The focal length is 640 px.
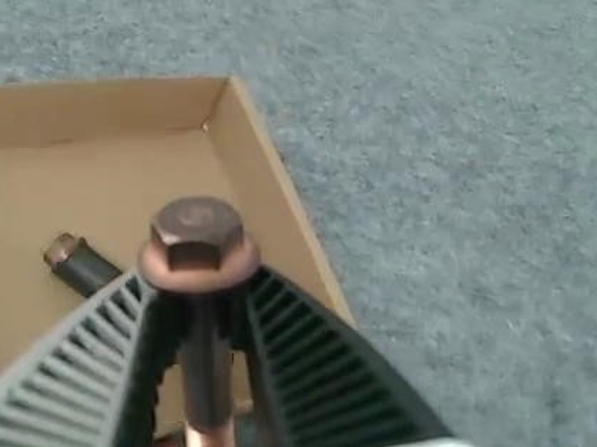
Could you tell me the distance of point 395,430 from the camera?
0.265 feet

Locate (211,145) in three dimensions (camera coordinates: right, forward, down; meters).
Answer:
(-0.044, 0.324, -0.040)

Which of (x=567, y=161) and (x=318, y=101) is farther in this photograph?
(x=567, y=161)

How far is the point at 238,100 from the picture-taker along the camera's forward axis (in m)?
0.30

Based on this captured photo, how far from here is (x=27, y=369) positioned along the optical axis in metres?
0.09

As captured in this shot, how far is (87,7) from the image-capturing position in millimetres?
352

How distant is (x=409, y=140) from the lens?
15.02 inches

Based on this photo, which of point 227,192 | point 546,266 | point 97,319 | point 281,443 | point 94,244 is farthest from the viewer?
point 546,266

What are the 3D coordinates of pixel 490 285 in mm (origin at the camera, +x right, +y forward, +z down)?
(97, 337, 31)

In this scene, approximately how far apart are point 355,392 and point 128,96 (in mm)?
233

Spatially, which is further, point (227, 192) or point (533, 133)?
point (533, 133)

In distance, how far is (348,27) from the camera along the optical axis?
42.5 cm

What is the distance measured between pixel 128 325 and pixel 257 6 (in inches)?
13.61

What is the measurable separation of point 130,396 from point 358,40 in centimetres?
36.9

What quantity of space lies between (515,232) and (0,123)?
0.884 ft

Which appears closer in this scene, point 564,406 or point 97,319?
point 97,319

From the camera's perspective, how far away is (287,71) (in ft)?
1.25

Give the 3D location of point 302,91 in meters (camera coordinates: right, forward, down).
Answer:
(0.003, 0.375, -0.077)

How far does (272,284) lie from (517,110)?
1.209 feet

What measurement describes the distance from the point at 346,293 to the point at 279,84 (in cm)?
13.7

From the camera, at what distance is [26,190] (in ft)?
0.89

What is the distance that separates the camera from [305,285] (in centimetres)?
27.2

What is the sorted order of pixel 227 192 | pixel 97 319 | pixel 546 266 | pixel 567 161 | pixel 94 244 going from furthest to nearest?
pixel 567 161 > pixel 546 266 > pixel 227 192 > pixel 94 244 > pixel 97 319
